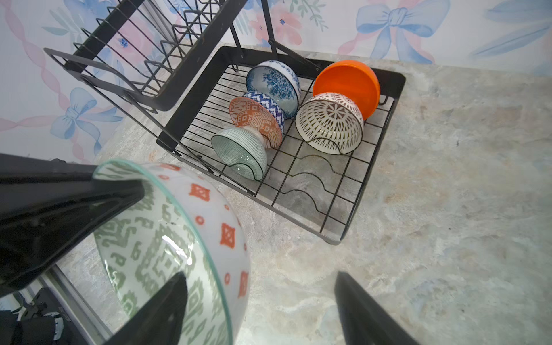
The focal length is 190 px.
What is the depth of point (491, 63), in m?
0.346
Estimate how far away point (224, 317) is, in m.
0.074
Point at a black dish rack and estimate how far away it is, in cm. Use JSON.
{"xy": [311, 186], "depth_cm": 36.1}
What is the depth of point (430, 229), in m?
0.289
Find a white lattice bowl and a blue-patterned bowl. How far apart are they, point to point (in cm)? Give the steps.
White lattice bowl: at (328, 122), depth ≈ 36.3 cm
Blue-patterned bowl: at (273, 79), depth ≈ 40.6 cm
Offset across the image ≈ 13.9 cm
Depth offset = 40.6 - 36.3 = 4.3 cm
Straight-line distance = √(offset across the image² + depth offset²) = √(13.9² + 4.3²) = 14.5 cm
